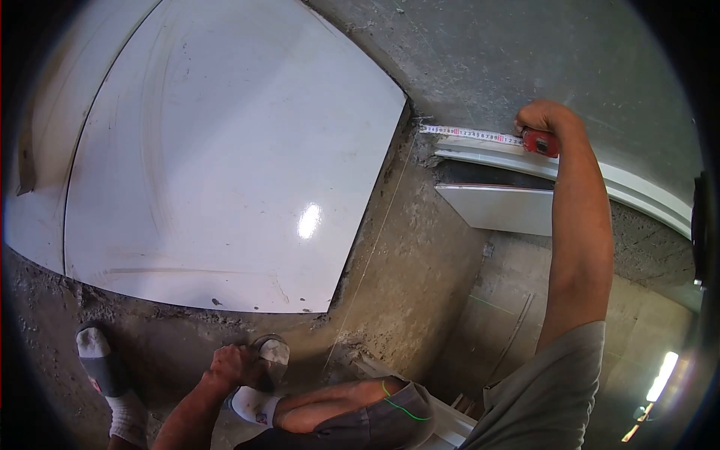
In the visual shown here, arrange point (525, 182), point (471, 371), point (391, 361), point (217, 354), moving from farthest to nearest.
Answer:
point (471, 371) > point (391, 361) > point (525, 182) > point (217, 354)

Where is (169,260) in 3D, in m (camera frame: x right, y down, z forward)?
(-0.254, 0.040, 0.227)

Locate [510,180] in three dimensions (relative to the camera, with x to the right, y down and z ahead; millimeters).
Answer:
(484, -161, 614)

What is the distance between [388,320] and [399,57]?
75.6cm

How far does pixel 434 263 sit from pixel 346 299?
1.555ft

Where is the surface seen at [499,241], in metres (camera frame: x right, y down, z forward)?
(1.002, 0.084, 1.441)

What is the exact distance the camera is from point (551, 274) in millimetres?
186

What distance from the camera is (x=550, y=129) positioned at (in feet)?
0.71

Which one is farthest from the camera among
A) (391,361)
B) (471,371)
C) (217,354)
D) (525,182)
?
(471,371)

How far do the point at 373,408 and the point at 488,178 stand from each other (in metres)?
0.72

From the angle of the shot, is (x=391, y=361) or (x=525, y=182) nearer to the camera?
(x=525, y=182)

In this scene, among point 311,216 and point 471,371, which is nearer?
point 311,216

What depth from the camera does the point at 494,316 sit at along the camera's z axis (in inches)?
52.57

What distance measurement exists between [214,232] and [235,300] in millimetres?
114

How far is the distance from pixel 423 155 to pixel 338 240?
1.162 feet

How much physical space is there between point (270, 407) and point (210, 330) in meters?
0.19

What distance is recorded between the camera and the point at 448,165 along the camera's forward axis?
735 millimetres

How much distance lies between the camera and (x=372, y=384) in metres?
0.28

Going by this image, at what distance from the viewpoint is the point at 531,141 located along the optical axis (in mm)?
287

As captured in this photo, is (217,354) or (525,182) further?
(525,182)

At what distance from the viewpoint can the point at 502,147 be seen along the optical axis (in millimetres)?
431

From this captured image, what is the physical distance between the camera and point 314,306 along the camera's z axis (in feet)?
1.40

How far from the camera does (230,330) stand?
0.36 m
